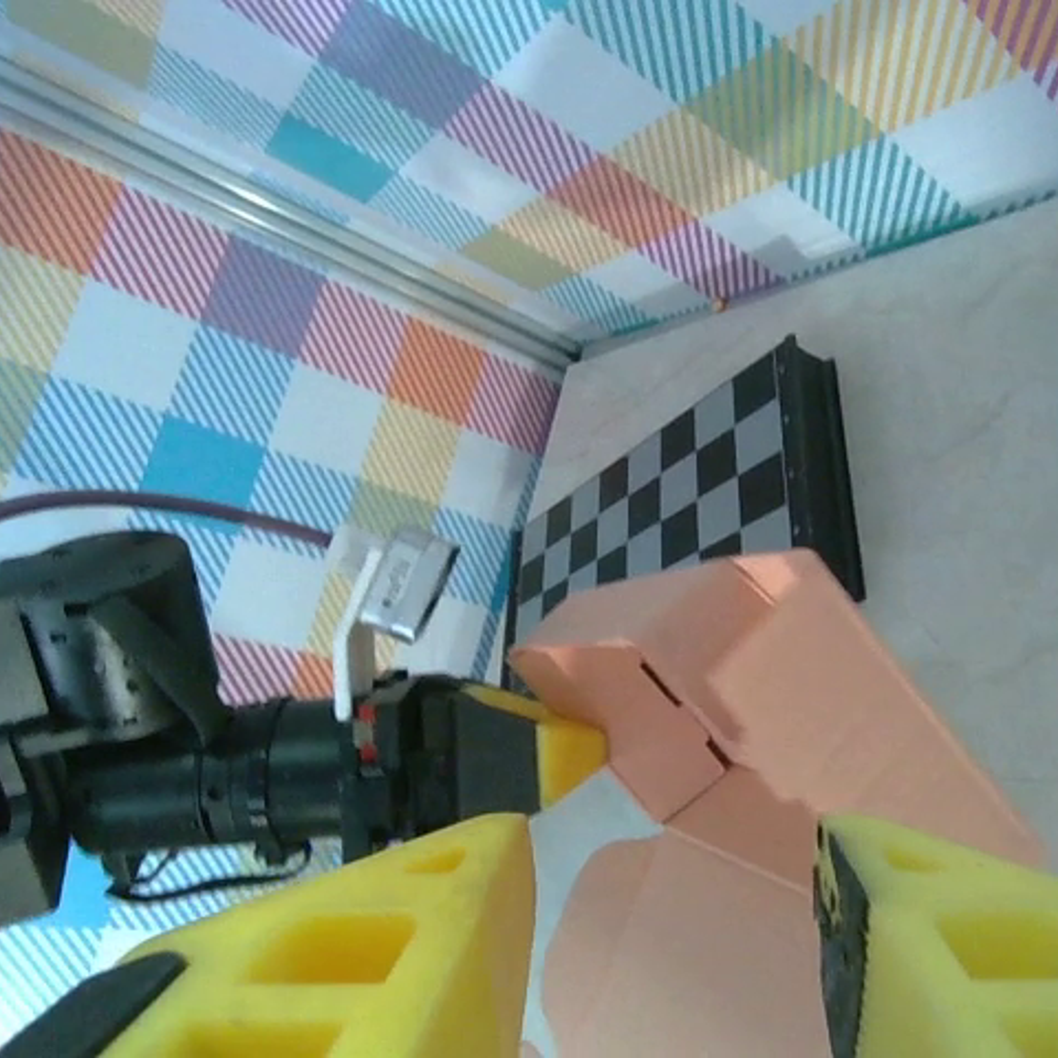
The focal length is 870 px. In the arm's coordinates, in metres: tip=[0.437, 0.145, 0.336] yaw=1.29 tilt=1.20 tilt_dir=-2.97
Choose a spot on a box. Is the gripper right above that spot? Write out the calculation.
Box: pixel (814, 686)
Going straight down, the gripper lands: right of the image
Gap right in the image ≈ -0.052 m
Gap up in the image ≈ 0.057 m
Image right, in the arm's axes = (cos(yaw), sin(yaw)) = (cos(1.29), sin(1.29)) = (0.277, 0.961)
Image up, in the arm's axes = (-sin(yaw), cos(yaw)) = (-0.961, 0.277)
Move = gap right · image right + gap up · image up = -0.052 · (0.277, 0.961) + 0.057 · (-0.961, 0.277) = (-0.069, -0.034) m
Target = tip + move = (0.437, 0.145) + (-0.069, -0.034) = (0.368, 0.111) m
Distance to move = √((-0.069)² + (-0.034)²) = 0.077 m
Lined up (within 0.02 m)? 0.077 ≥ 0.02, so no
